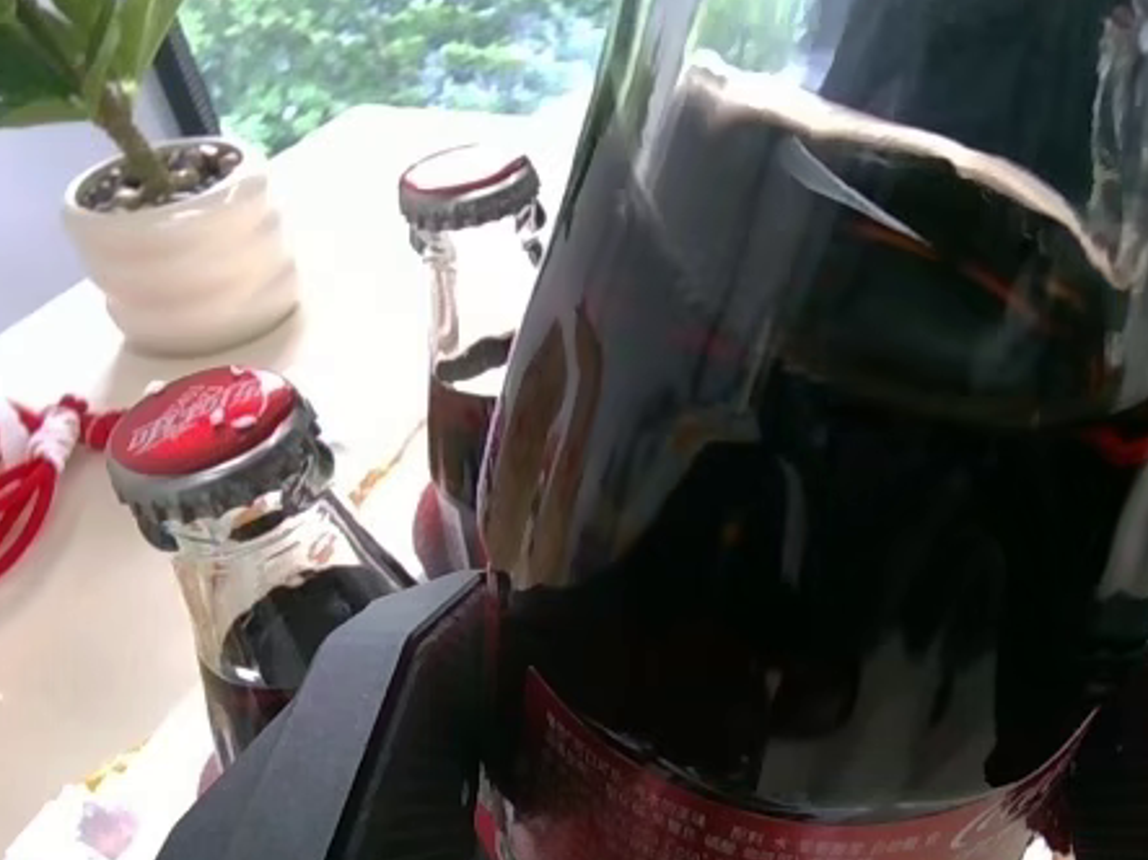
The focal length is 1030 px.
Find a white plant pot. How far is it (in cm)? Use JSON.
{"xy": [195, 275], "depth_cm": 50.5}
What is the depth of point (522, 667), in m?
0.083
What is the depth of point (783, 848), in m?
0.074
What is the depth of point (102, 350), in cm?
51.2
